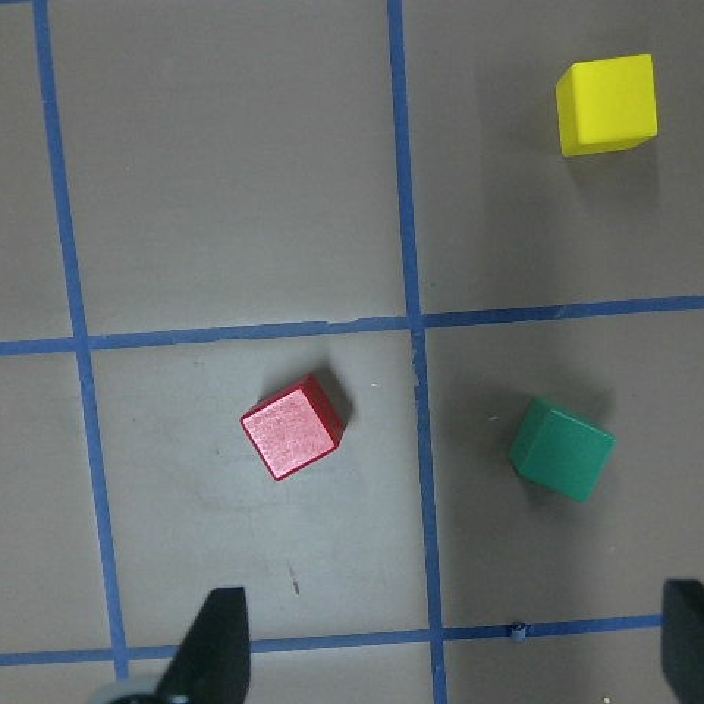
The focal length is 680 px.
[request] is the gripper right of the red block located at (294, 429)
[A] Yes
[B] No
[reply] A
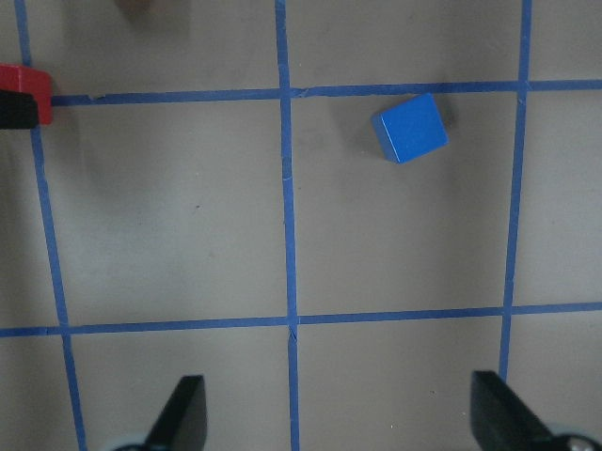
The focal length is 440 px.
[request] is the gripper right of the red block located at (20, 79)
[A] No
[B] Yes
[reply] B
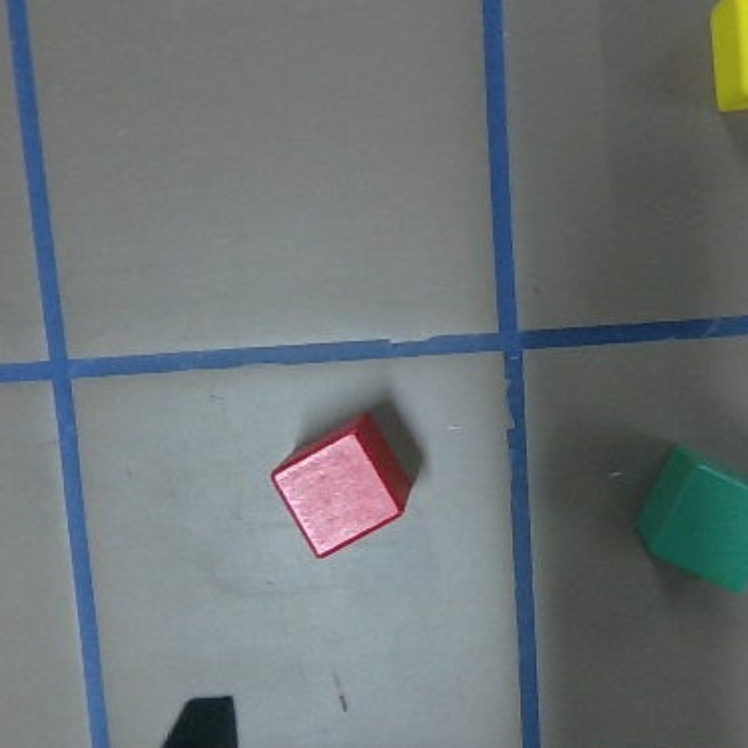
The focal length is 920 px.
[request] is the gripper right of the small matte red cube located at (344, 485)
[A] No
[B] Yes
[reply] B
